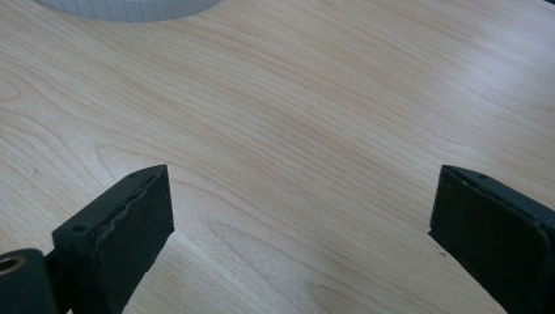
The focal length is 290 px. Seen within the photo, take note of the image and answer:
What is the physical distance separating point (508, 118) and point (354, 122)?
0.126 m

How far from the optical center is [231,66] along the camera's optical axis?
18.6 centimetres

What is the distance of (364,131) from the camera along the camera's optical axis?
0.174 metres

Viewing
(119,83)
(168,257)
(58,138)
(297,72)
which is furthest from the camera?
(297,72)

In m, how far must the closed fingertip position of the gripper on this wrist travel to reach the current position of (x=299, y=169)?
0.038

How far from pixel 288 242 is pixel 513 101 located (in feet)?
0.714

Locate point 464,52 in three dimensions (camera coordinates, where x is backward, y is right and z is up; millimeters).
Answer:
(-249, 165, 92)

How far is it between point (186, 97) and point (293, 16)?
0.413ft

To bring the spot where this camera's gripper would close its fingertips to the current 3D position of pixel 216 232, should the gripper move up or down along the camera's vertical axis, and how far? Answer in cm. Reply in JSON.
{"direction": "down", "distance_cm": 2.7}

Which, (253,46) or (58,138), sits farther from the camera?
(253,46)

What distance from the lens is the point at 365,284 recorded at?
0.123m

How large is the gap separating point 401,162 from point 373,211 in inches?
1.55

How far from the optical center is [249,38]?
0.206 m

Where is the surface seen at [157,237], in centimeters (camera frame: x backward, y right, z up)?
(-7.9, -3.3, -2.3)

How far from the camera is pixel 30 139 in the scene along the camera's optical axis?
0.435 ft

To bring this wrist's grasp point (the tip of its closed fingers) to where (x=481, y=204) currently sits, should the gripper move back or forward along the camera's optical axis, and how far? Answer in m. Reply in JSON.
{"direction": "back", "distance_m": 0.039}

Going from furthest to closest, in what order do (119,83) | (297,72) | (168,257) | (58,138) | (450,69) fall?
(450,69) → (297,72) → (119,83) → (58,138) → (168,257)

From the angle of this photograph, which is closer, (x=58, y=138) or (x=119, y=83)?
(x=58, y=138)

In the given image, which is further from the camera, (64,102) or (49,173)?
(64,102)

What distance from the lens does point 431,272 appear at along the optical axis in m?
0.131

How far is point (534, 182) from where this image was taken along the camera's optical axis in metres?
0.175

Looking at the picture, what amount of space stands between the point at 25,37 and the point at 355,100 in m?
0.205

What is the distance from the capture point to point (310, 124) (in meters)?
0.169

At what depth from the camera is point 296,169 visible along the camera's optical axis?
15.0 centimetres

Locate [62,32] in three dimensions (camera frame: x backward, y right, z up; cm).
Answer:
(-17.6, -13.4, 7.8)

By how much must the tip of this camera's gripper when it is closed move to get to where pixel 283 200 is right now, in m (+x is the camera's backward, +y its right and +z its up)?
(-0.026, -0.006, -0.015)

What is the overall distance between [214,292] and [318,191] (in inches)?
2.64
